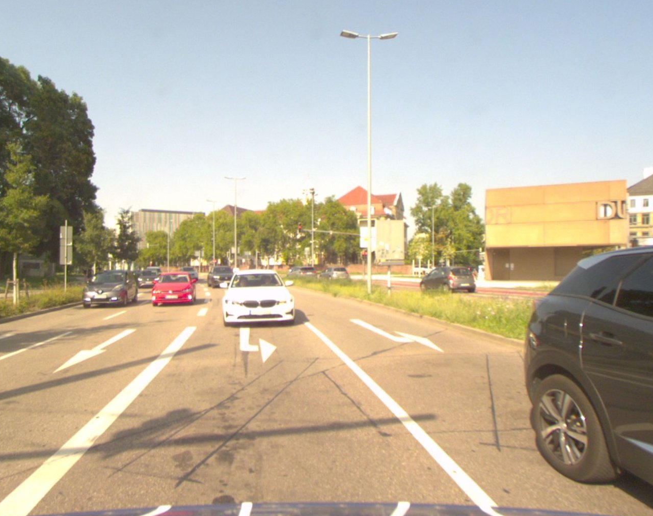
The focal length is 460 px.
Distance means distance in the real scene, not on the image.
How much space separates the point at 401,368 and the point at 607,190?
3671cm

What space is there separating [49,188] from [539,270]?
4073 cm

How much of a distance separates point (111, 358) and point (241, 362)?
8.16ft

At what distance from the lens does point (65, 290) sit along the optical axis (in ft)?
66.8

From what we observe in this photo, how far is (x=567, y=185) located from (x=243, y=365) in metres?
37.4

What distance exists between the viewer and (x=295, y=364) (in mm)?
7803

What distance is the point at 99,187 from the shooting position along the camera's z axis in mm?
37509

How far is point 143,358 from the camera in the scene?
26.7ft

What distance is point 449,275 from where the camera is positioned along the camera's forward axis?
86.4 feet

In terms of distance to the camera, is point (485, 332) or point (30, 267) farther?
point (30, 267)

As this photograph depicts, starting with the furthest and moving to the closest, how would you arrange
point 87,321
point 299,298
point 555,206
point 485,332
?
point 555,206
point 299,298
point 87,321
point 485,332

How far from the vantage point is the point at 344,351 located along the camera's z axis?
8.98 m

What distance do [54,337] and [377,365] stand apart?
8117 mm

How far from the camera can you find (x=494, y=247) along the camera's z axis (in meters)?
40.4

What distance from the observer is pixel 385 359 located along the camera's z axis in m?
8.42

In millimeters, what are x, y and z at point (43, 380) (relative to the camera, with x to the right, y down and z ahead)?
(-4408, 1893, 6498)

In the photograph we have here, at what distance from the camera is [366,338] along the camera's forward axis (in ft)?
33.9

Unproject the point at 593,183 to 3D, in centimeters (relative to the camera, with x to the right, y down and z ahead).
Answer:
(1921, -549, 3860)

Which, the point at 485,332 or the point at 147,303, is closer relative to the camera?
the point at 485,332

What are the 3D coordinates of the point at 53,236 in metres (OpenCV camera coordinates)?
(-23.80, -1.93, 36.87)

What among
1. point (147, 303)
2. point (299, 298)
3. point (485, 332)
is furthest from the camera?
point (299, 298)

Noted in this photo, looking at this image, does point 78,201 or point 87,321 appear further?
point 78,201

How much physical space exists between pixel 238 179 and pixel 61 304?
38.4 m
